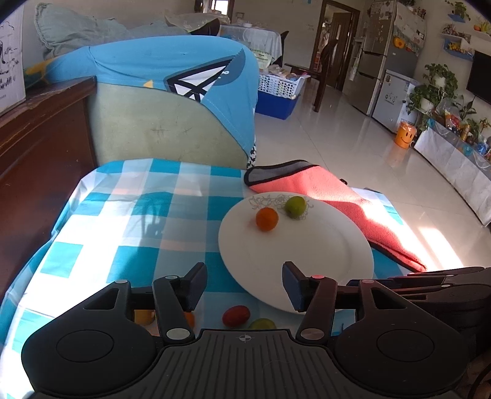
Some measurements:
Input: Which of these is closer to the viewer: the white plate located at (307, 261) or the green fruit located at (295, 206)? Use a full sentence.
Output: In this photo, of the white plate located at (307, 261) and the green fruit located at (295, 206), the one closer to the camera is the white plate.
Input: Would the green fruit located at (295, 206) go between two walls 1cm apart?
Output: No
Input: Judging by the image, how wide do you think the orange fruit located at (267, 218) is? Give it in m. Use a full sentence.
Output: The width across the orange fruit located at (267, 218) works out to 0.030m.
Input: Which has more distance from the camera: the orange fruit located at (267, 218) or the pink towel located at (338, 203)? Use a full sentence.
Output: Between the pink towel located at (338, 203) and the orange fruit located at (267, 218), the greater distance from the camera belongs to the pink towel.
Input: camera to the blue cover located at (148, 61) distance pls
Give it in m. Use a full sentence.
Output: The distance between the lens and the blue cover located at (148, 61) is 0.289m.
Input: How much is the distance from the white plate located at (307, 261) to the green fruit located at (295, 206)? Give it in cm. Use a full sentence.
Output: Going straight from the white plate located at (307, 261) to the green fruit located at (295, 206) covers 8.2cm.
